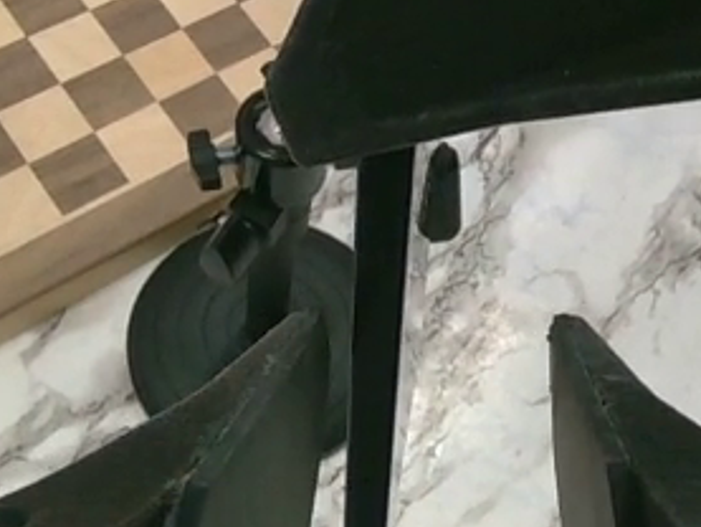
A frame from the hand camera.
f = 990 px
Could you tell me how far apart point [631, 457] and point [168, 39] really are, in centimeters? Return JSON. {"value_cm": 41.8}
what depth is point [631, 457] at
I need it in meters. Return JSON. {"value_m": 0.089}
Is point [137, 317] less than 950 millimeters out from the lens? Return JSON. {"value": true}
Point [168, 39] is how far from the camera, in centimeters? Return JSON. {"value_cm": 47.3}
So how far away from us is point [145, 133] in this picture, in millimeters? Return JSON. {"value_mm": 451}
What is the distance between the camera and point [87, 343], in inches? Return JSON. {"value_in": 17.1}
